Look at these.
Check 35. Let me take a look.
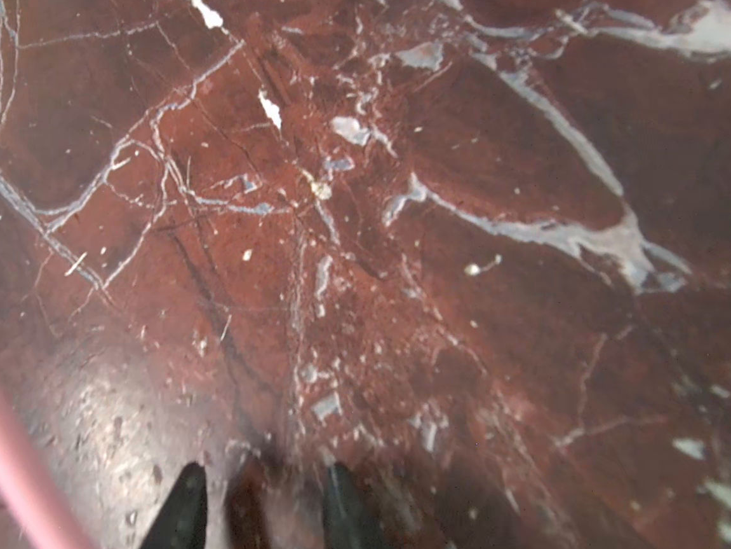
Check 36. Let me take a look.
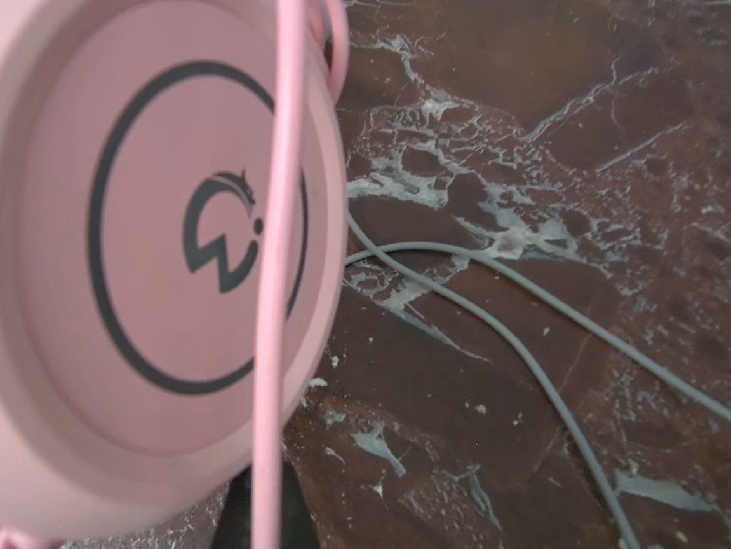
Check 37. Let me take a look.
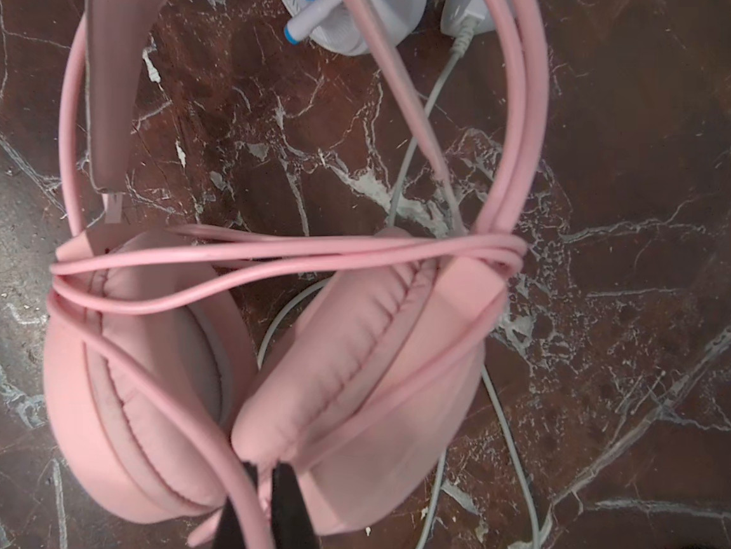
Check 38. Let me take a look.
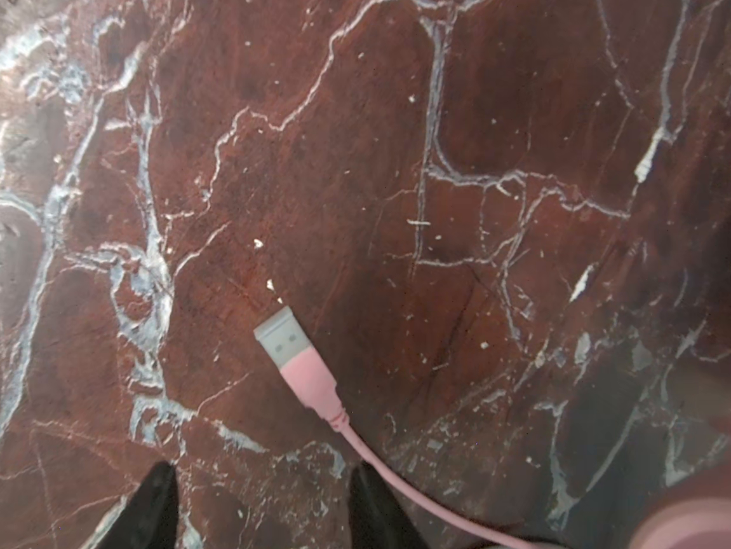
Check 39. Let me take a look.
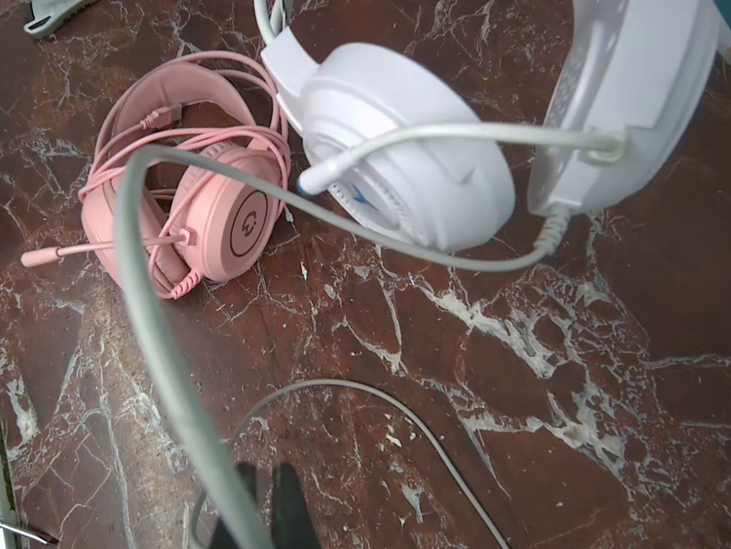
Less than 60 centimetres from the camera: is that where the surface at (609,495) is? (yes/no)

yes

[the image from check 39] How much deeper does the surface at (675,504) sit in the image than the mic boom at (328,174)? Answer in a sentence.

The depth gap between the mic boom at (328,174) and the farther surface at (675,504) is 20.6 centimetres.

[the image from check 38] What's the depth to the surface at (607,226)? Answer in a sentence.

Measured from the camera, the surface at (607,226) is 20.4 centimetres away.

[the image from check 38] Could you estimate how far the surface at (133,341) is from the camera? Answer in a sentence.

Measured from the camera, the surface at (133,341) is 13.7 centimetres away.

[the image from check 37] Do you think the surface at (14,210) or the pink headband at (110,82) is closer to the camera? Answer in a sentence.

Checking the surface at (14,210) against the pink headband at (110,82), the one with less depth is the pink headband at (110,82).

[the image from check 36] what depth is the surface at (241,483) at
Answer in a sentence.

The distance between the camera and the surface at (241,483) comes out to 8.3 centimetres.

